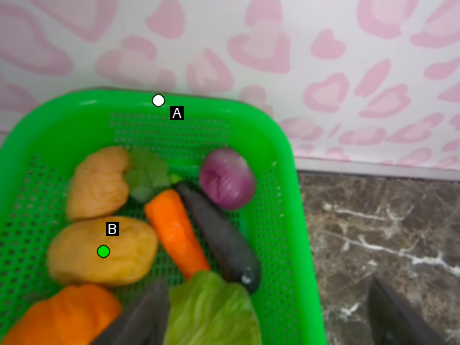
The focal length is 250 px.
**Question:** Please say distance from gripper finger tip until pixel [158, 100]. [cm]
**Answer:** 24.5

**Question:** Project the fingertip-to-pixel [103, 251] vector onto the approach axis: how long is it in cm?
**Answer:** 10.5

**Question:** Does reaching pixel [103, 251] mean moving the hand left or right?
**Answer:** left

